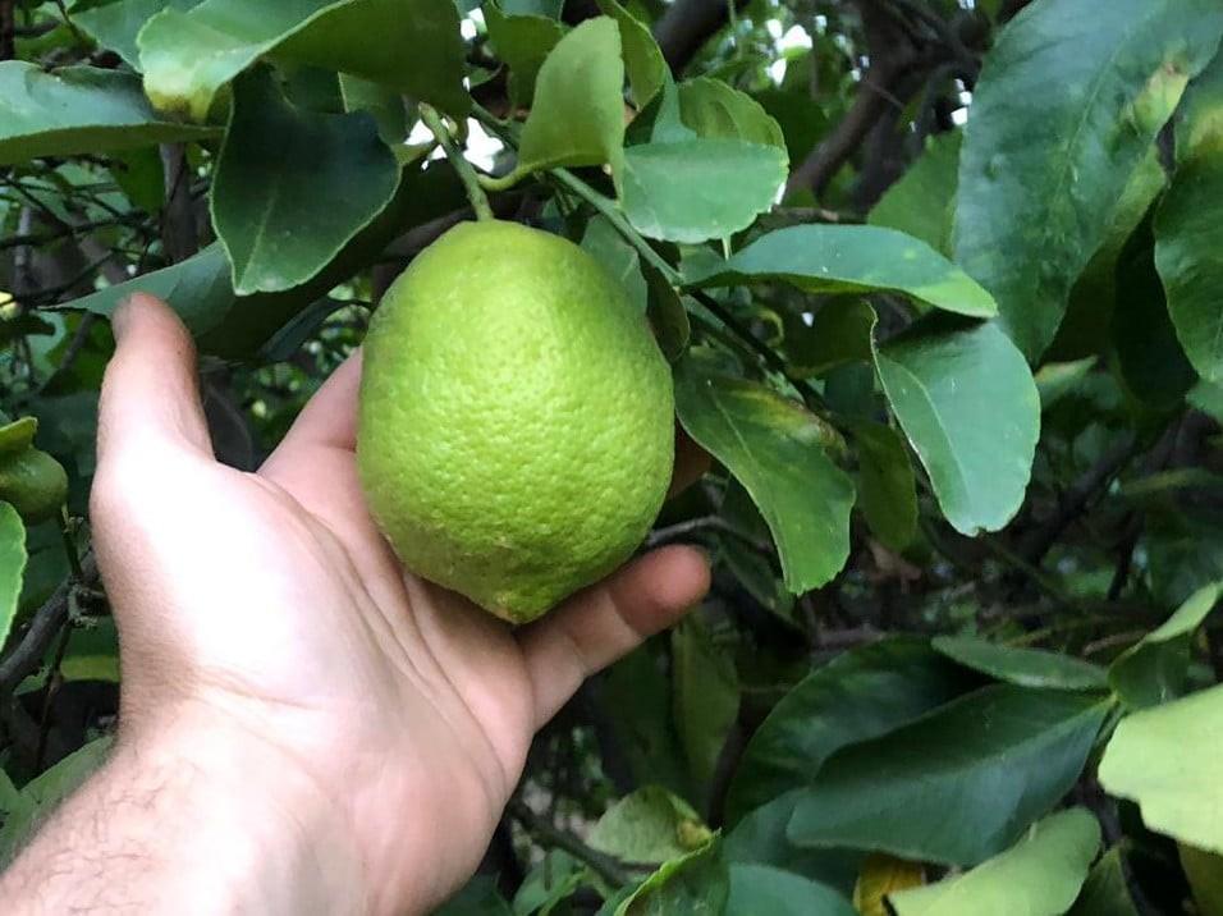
Operator: I'm about to grab the unripe lemon at column 514, row 417. How wide is it in centimeters? Format: JSON
Robot: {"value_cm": 6.8}
